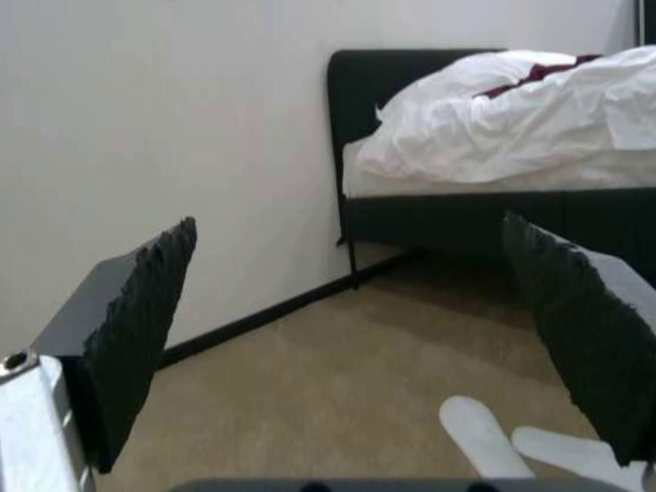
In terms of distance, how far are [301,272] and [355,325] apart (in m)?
0.361

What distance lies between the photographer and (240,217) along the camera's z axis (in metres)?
1.488

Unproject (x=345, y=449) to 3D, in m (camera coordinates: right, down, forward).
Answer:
(0.039, 0.332, 0.823)

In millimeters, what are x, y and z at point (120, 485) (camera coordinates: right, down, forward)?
(-462, 401, 836)

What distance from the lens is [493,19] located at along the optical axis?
2293 millimetres

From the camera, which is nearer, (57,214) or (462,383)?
(462,383)

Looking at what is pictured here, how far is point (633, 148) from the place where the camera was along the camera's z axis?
78.5 cm

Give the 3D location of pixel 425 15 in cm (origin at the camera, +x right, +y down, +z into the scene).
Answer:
(51.6, -91.2, 195.8)

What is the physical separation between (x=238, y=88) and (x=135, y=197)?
1.624 ft

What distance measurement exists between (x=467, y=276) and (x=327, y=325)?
65.3cm

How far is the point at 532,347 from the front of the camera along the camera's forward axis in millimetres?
1050

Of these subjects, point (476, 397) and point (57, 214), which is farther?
point (57, 214)

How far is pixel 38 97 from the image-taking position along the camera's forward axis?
43.85 inches

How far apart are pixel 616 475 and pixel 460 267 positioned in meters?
1.142

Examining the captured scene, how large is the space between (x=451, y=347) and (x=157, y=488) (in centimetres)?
81.4

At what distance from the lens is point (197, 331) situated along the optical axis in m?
1.402

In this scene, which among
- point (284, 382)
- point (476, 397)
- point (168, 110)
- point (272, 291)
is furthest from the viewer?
point (272, 291)

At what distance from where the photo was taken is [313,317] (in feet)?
5.060

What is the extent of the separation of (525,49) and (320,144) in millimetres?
1710

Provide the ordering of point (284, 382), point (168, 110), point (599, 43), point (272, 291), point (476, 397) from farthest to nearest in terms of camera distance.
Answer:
point (599, 43)
point (272, 291)
point (168, 110)
point (284, 382)
point (476, 397)

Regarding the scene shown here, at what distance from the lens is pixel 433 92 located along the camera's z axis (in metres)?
1.457

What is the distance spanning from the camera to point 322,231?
1.705m

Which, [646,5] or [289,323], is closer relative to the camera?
[289,323]
